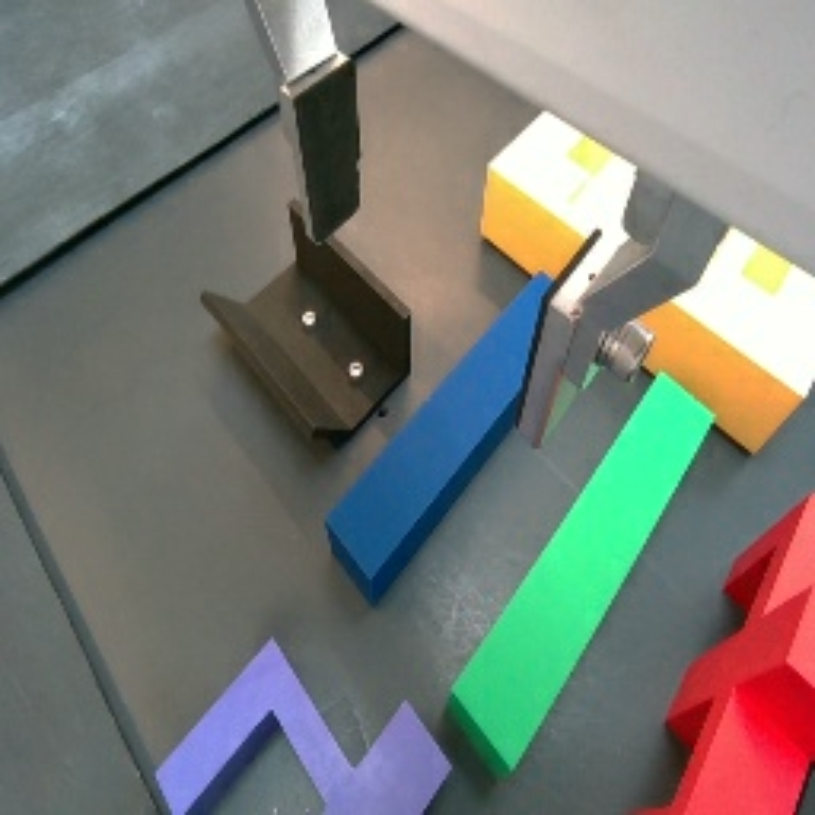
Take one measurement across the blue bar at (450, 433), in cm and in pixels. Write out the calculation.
Physical span ≈ 5.1 cm
Edge pixels: (418, 408), (486, 461)
Span in pixels = √((486 - 418)² + (461 - 408)²) = 86 px
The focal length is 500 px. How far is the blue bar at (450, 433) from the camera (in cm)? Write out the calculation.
Depth = focal length × physical span / span in pixels = 500 × 5.1 / 86 = 29.7 cm
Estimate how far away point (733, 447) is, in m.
0.325
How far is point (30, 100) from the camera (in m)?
0.379
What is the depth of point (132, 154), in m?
0.422
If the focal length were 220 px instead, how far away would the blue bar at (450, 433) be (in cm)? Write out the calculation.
Depth = focal length × physical span / span in pixels = 220 × 5.1 / 86 = 13.0 cm
